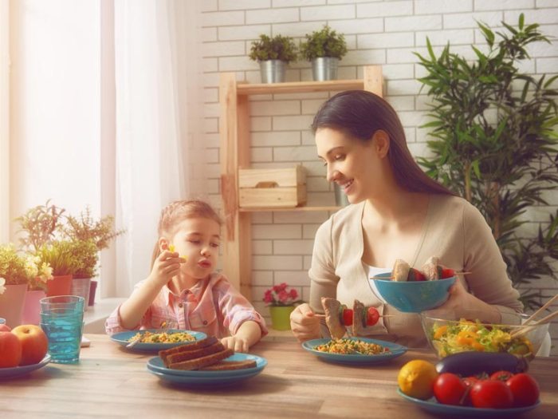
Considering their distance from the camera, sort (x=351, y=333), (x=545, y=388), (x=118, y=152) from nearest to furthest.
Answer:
(x=545, y=388) < (x=351, y=333) < (x=118, y=152)

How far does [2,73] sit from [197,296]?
1.79 m

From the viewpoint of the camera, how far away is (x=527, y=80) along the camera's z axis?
3.94 metres

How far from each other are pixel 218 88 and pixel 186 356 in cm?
322

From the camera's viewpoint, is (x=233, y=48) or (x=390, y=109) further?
(x=233, y=48)

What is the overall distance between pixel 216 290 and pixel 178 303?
0.45 feet

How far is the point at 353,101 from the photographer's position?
219cm

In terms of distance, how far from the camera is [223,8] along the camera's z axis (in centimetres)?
443

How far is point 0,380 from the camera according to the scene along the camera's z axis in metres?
1.49

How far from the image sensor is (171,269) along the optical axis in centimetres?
202

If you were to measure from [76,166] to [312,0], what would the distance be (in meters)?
1.88

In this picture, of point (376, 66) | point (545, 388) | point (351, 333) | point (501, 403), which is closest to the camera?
point (501, 403)

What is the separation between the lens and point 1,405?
1296 mm

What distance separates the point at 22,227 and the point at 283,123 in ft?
6.49

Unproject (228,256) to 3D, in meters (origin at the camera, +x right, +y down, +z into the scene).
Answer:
(-0.31, 0.29, 4.12)

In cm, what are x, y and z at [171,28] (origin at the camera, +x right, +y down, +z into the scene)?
(-60, -102, 380)

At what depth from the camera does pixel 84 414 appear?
1231 mm

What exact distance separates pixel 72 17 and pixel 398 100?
6.57 feet

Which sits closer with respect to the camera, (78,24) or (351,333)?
(351,333)

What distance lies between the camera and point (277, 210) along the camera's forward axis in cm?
400

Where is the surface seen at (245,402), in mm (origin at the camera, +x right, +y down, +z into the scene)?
(-65, 370, 1291)

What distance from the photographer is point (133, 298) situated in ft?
6.81

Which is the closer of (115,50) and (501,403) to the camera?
(501,403)
